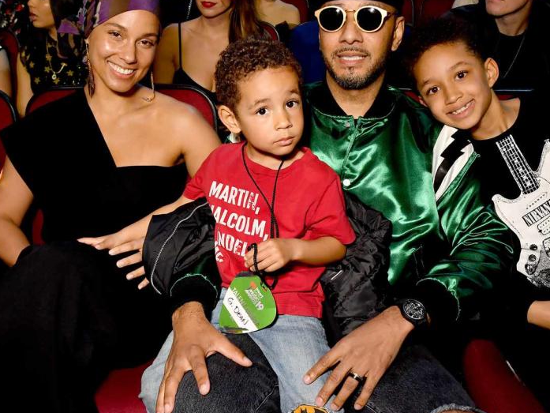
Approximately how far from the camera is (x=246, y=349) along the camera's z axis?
5.30ft

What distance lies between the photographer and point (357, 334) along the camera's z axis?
5.08 ft

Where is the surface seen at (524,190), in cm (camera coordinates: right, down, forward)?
(79, -5, 172)

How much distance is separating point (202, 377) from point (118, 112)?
43.6 inches

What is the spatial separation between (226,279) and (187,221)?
8.7 inches

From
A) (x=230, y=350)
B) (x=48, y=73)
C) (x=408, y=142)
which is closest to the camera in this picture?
(x=230, y=350)

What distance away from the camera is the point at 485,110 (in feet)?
5.88

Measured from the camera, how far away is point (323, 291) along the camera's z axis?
171 cm

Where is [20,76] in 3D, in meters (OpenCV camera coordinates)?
(-1.63, -0.84, 3.60)

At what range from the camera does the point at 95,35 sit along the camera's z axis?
2.01 meters

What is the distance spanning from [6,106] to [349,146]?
1.48 metres

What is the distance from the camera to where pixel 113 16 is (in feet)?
6.49

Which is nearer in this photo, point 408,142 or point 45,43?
point 408,142

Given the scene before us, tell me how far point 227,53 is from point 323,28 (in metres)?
0.42

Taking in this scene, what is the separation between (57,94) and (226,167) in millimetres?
951

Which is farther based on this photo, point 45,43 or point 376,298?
point 45,43

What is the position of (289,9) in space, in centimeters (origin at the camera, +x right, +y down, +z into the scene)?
(13, -165, 459)

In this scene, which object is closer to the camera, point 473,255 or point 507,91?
point 473,255

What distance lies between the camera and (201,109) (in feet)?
7.52

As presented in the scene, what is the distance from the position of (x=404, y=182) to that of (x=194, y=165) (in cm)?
78

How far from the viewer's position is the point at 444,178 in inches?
72.1

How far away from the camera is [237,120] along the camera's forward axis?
178 cm

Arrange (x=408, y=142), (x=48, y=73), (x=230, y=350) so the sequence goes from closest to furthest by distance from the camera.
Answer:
(x=230, y=350) < (x=408, y=142) < (x=48, y=73)
